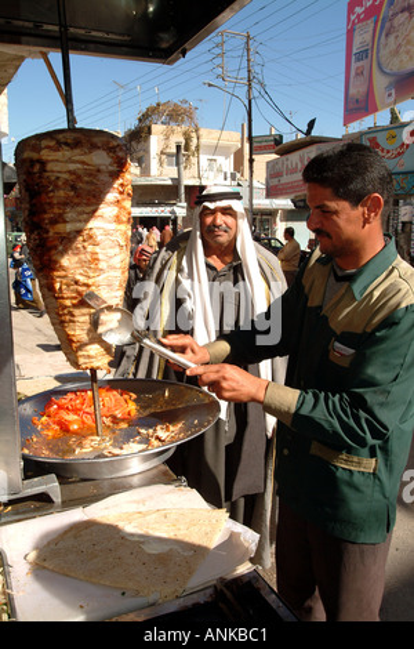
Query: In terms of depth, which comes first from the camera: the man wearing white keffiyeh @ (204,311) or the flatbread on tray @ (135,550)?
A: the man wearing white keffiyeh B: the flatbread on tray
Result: B
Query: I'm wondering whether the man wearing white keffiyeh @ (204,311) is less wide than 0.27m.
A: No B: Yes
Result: A
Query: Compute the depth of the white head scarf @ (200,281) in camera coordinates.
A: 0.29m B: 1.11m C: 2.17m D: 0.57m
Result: C
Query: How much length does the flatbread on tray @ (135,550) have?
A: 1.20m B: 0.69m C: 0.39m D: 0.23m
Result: C
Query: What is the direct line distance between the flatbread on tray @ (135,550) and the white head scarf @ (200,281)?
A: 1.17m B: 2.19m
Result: A
